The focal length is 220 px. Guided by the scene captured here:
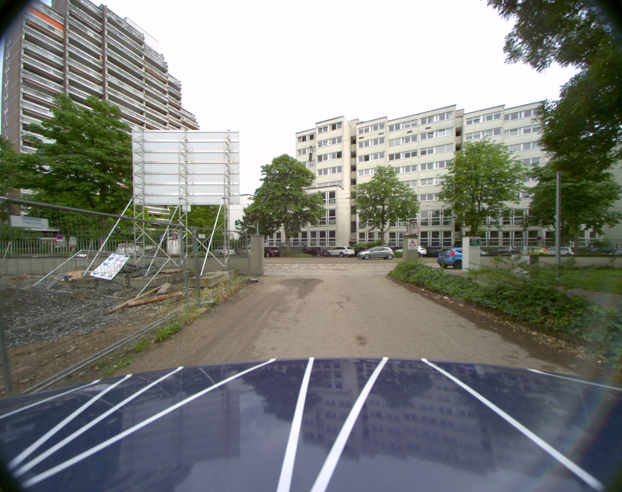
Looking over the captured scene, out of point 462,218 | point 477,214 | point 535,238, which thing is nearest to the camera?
point 477,214

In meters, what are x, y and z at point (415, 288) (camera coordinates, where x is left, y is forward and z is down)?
(-3.52, 7.42, 1.35)

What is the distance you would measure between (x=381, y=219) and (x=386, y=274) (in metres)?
22.3

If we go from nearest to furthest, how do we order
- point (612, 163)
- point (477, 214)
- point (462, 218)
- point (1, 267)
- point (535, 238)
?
point (612, 163)
point (1, 267)
point (477, 214)
point (462, 218)
point (535, 238)

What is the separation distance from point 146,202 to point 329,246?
30259mm

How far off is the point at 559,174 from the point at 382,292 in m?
5.25

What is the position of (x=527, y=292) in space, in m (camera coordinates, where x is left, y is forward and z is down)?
(-3.97, 4.04, 0.80)

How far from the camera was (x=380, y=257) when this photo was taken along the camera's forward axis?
78.2ft

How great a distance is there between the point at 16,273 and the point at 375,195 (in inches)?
1146

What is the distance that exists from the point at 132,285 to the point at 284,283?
206 inches

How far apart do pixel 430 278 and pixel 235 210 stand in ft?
146

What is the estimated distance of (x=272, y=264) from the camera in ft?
62.4

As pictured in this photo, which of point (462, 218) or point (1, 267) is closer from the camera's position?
point (1, 267)

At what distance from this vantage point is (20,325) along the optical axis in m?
4.26

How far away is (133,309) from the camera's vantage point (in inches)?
223

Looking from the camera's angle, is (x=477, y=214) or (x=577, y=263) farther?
(x=477, y=214)

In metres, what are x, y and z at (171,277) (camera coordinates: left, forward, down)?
(5.66, 8.82, 1.15)

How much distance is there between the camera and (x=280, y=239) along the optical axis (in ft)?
142

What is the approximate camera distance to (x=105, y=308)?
5.61 metres

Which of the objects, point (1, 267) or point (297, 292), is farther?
point (1, 267)

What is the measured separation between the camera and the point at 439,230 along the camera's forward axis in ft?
127

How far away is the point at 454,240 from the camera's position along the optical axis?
123ft

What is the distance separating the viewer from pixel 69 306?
531 cm
